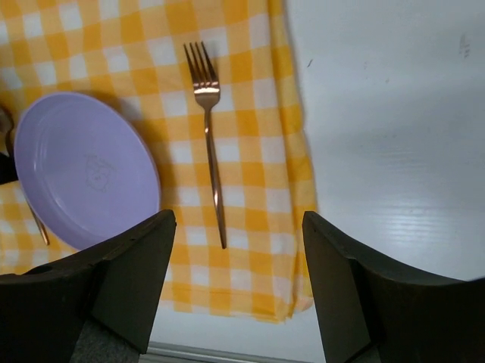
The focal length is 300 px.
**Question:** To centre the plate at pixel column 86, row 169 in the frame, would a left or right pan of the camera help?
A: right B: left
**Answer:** B

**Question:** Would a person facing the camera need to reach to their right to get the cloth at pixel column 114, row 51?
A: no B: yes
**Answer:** B

